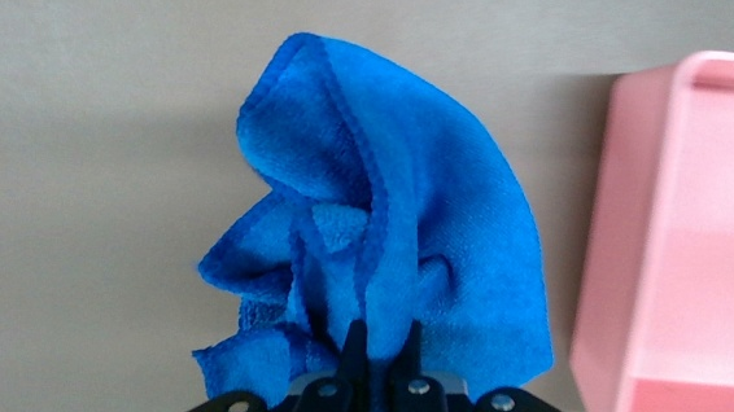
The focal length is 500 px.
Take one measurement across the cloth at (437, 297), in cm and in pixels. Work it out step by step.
True size ≈ 12.0 cm
Endpoints: (255, 206), (552, 354)
Apparent size = √((552 - 255)² + (354 - 206)²) = 332 px
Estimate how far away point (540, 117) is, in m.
0.34
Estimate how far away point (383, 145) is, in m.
0.16
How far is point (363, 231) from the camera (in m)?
0.16
